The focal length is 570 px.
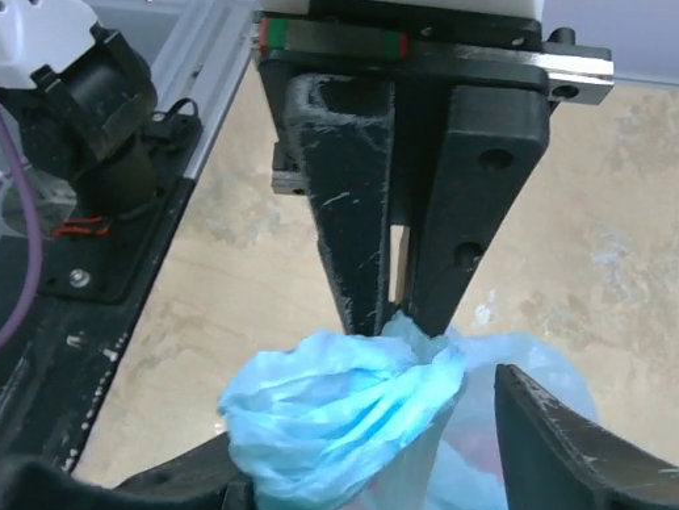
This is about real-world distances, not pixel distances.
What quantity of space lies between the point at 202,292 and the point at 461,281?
340 mm

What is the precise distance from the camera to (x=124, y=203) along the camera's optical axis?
48.1 centimetres

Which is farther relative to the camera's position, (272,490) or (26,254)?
(26,254)

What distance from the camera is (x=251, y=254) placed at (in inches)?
18.80

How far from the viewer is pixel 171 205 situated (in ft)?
1.670

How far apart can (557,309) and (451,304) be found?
0.989 feet

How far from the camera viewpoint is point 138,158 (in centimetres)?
46.7

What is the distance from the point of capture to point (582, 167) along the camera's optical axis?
19.64 inches

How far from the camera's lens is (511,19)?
117mm

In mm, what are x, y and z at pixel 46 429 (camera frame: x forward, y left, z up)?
(406, 193, -117)

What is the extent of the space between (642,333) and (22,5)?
1.498 feet

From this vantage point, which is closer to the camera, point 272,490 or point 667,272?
point 272,490

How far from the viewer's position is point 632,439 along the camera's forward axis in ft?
1.176

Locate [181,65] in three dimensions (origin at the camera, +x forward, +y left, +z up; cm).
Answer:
(61.4, 15.6, 19.1)

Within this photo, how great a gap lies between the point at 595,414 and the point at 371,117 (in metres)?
0.335

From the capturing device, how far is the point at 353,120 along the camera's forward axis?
11.4 centimetres

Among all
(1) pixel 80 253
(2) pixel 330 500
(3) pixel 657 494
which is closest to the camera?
(3) pixel 657 494

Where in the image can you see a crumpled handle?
(340, 410)
